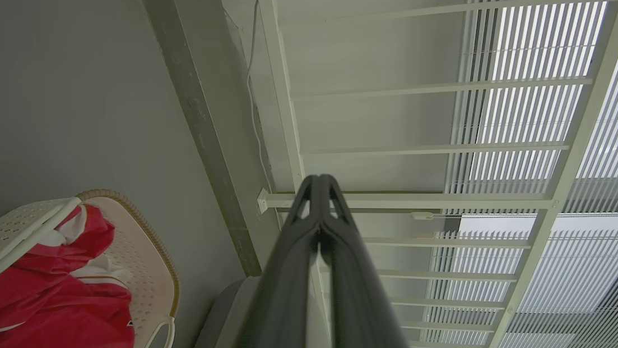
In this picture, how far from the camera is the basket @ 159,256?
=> Approx. 449 mm
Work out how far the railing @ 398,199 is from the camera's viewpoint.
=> Approx. 925 mm
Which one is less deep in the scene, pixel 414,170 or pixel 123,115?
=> Pixel 123,115
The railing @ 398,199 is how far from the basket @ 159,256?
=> Approx. 726 mm
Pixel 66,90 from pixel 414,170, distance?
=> Approx. 1070 mm
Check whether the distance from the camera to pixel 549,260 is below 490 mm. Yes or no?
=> No
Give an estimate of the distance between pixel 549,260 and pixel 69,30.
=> Approx. 1707 mm
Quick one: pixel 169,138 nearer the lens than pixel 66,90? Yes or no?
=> No
